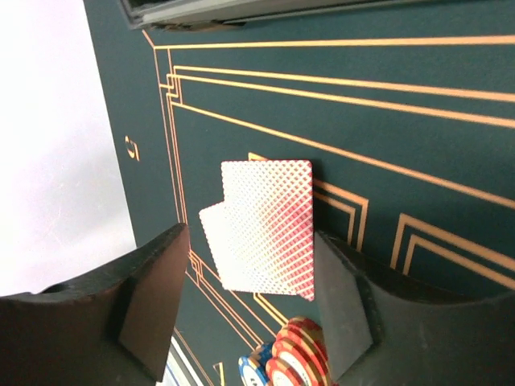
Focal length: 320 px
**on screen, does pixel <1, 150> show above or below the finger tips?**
above

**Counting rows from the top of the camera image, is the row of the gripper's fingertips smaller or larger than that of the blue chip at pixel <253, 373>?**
smaller

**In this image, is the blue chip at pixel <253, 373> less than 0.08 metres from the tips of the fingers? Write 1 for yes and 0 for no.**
0

